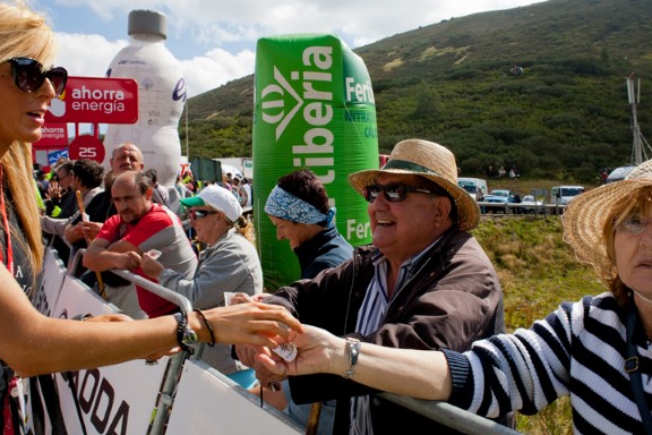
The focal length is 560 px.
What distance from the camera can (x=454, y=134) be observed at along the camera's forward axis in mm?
46538

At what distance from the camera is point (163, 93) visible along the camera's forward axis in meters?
13.3

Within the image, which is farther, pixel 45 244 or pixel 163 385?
pixel 45 244

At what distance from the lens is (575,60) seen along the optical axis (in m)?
62.7

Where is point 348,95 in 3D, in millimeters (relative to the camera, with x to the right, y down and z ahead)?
(314, -1725, 7942)

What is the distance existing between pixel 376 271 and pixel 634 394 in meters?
1.19

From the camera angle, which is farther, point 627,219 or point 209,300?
point 209,300

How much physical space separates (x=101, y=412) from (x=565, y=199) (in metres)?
25.6

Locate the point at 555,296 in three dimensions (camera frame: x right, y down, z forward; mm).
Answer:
(4100, 1405, 10021)

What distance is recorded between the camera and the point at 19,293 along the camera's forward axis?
1493 millimetres

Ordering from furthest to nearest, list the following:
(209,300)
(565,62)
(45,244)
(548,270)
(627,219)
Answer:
(565,62) > (548,270) > (45,244) > (209,300) > (627,219)

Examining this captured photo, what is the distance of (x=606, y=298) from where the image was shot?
1700 millimetres

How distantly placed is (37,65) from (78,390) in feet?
5.93

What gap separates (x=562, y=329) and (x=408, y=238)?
79 cm

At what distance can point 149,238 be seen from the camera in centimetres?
406

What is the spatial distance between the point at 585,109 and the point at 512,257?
43840 millimetres

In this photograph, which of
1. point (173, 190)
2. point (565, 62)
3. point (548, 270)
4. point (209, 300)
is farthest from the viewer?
point (565, 62)

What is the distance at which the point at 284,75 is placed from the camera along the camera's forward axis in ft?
25.5

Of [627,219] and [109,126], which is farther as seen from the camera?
[109,126]

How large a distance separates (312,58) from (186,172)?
1313cm

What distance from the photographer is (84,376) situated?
2960mm

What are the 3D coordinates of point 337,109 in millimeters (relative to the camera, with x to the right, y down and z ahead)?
(168, -1513, 7851)

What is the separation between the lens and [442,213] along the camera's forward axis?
2.46 meters
